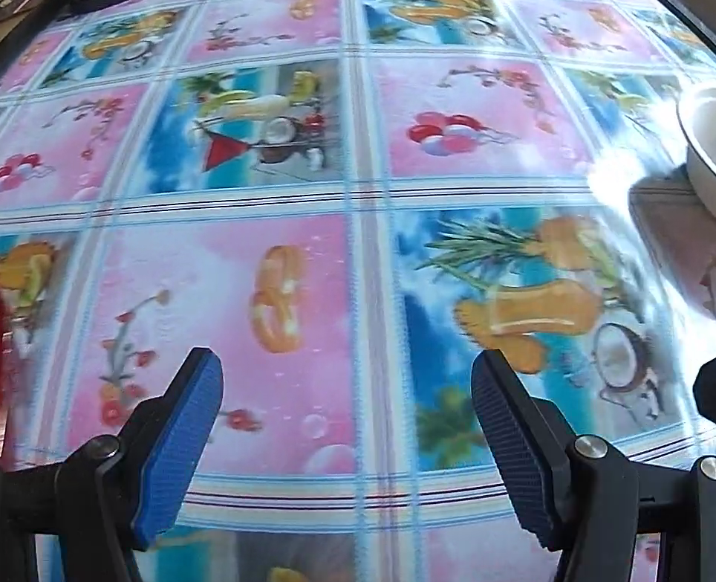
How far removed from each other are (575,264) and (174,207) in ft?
0.681

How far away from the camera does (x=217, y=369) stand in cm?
11.6

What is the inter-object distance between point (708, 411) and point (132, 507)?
143 mm

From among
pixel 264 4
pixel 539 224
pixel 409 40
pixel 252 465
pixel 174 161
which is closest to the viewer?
pixel 252 465

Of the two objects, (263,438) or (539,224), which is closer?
(263,438)

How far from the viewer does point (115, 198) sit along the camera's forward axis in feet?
0.764

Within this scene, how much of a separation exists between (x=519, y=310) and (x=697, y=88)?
208 mm

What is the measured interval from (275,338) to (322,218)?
0.066 m

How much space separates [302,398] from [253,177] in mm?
125

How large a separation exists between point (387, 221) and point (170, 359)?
0.393 feet

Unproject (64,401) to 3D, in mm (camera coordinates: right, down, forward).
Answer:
(-131, 54, 173)

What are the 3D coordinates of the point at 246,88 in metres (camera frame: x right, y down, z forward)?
(-0.076, -0.135, 0.282)

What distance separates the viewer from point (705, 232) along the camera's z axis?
0.705 ft

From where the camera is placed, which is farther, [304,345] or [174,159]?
[174,159]

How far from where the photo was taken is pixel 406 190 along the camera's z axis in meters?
0.229

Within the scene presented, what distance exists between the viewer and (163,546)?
0.144 metres

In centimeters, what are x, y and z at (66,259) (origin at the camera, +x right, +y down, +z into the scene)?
(-15.8, -1.3, 21.2)

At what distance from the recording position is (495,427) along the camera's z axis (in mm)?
101

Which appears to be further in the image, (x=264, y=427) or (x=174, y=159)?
(x=174, y=159)

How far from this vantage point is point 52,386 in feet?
0.576

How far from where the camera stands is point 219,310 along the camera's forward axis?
0.648ft

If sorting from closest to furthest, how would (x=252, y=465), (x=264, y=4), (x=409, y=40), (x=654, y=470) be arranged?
(x=654, y=470) < (x=252, y=465) < (x=409, y=40) < (x=264, y=4)

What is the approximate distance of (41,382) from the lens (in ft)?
0.578
